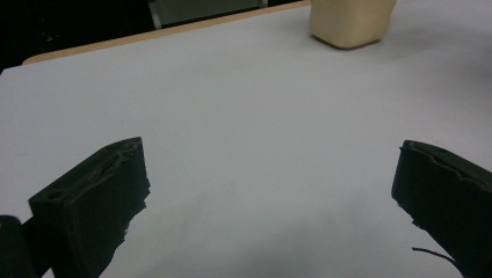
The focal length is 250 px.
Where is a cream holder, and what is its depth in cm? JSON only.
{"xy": [351, 22], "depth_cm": 29.3}
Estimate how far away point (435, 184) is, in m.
0.073
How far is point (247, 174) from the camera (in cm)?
17.9
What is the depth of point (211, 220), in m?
0.153
